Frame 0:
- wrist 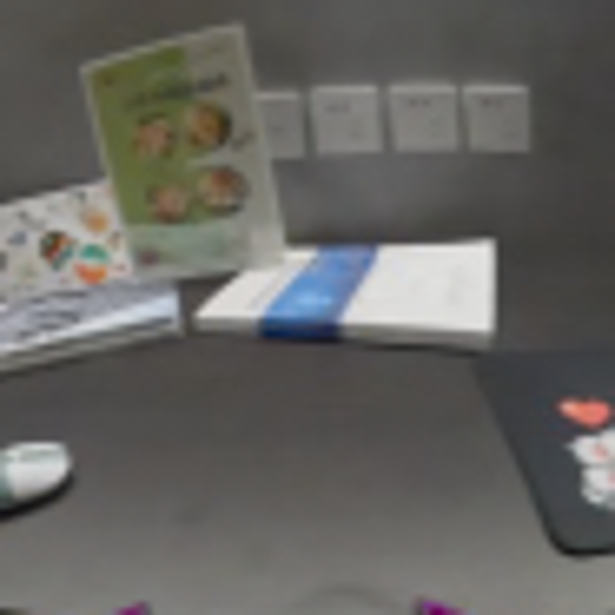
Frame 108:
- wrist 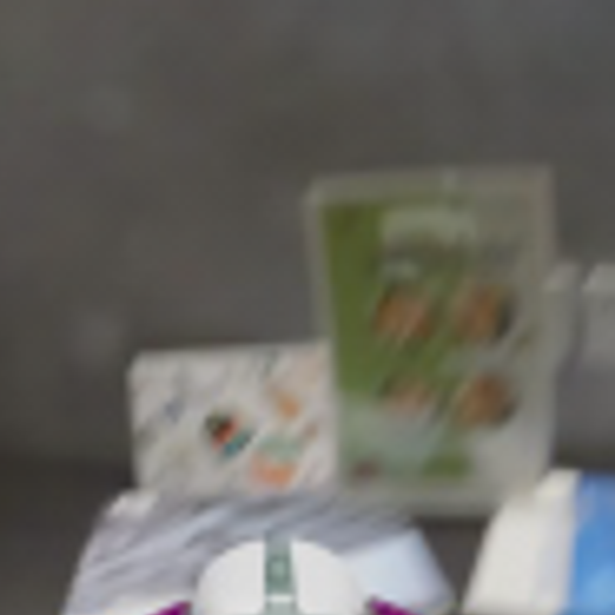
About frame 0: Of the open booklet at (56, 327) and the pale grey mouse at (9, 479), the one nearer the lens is the pale grey mouse.
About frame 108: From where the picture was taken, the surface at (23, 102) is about 617 mm away.
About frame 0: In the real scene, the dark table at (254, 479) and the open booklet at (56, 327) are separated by 388 mm, point to point.
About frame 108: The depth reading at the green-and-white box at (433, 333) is 512 mm.
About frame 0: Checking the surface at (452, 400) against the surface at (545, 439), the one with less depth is the surface at (545, 439).
